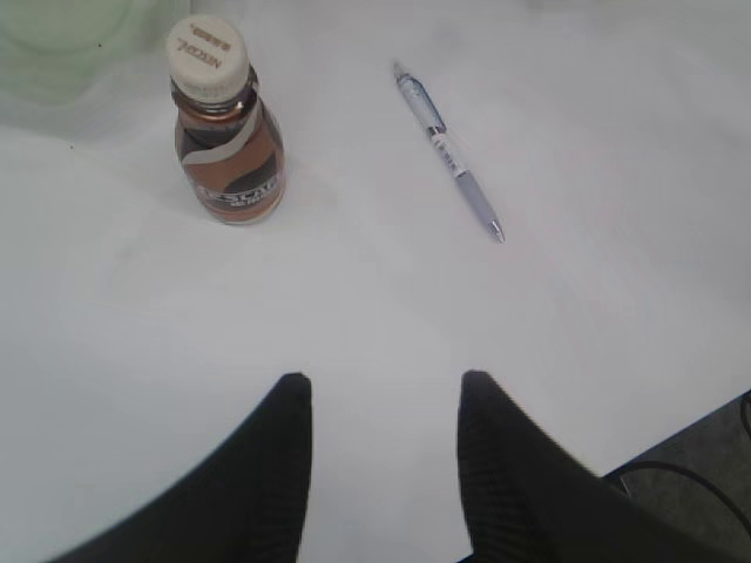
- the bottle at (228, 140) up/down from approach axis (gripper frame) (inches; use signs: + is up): 1.1
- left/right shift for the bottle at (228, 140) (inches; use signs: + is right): -3.0
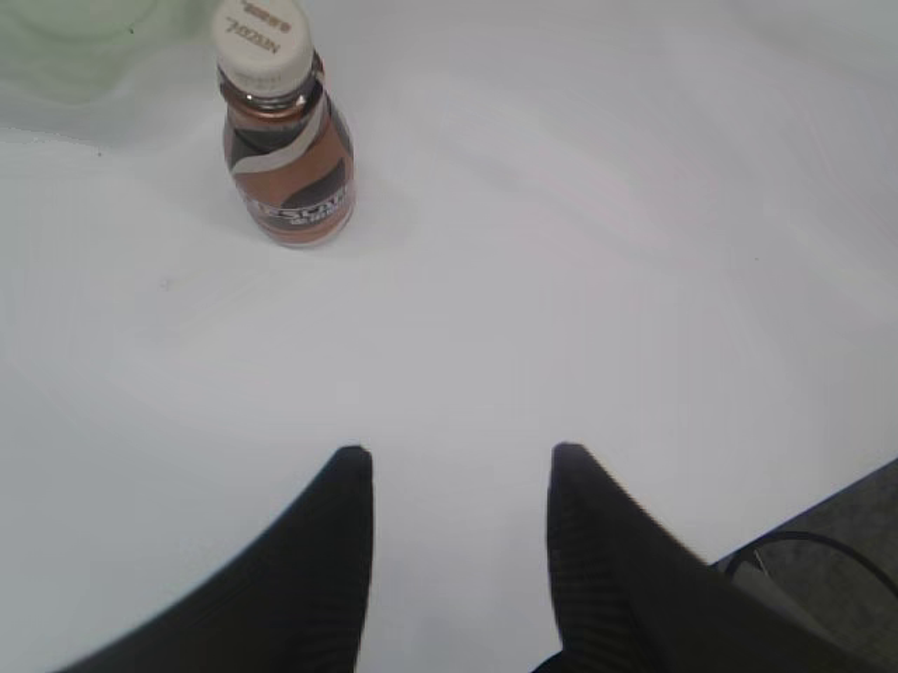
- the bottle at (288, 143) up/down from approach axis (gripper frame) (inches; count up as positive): 1.4
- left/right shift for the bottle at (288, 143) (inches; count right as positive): -2.7
